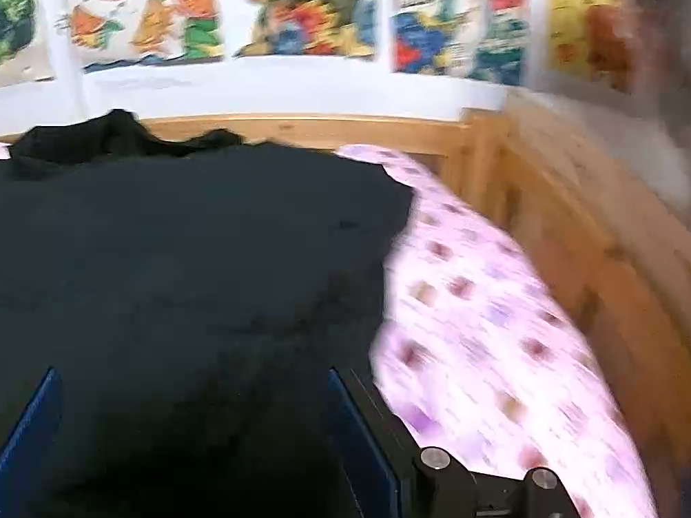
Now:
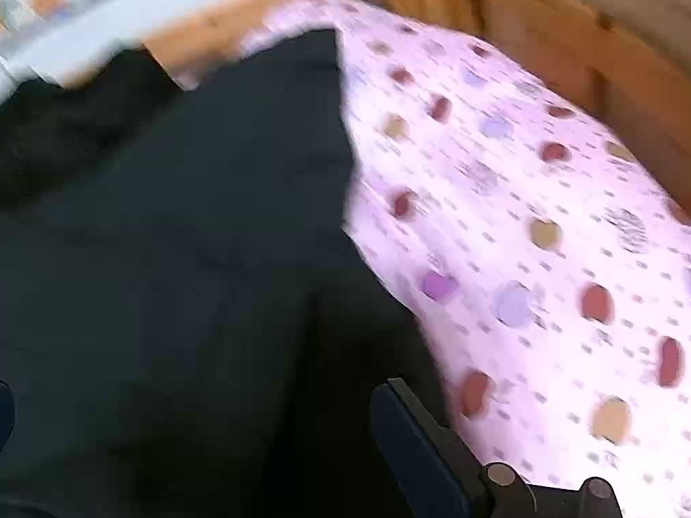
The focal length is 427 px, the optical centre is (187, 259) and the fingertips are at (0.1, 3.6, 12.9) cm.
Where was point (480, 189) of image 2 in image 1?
[471, 359]
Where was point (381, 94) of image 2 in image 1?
[420, 260]
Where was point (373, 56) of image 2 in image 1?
[422, 225]
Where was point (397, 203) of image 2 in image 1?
[408, 353]
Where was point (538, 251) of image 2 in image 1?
[501, 416]
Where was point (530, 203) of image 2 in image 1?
[505, 380]
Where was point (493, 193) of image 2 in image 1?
[480, 365]
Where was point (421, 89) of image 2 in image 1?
[452, 267]
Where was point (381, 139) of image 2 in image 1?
[409, 298]
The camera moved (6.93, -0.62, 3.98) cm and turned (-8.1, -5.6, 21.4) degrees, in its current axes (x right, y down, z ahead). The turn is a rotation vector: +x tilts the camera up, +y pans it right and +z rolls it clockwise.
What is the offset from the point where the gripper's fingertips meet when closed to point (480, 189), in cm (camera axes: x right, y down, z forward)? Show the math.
Match in image 1: (471, 359)
Lens distortion: too large to triangulate
Depth ≈ 17.1 cm
Right of the camera ≈ 14.4 cm
Down from the camera ≈ -3.4 cm
Offset = (right, down, depth) - fingertips = (14.4, -3.4, 17.1) - (0.1, 3.6, 12.9) = (14.3, -7.0, 4.2) cm
Between the fingers? no
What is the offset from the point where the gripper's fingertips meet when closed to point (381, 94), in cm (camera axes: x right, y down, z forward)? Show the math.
Match in image 1: (420, 260)
Lens distortion: too large to triangulate
Depth ≈ 23.9 cm
Right of the camera ≈ 12.4 cm
Down from the camera ≈ -10.6 cm
Offset = (right, down, depth) - fingertips = (12.4, -10.6, 23.9) - (0.1, 3.6, 12.9) = (12.3, -14.2, 11.0) cm
Between the fingers? no
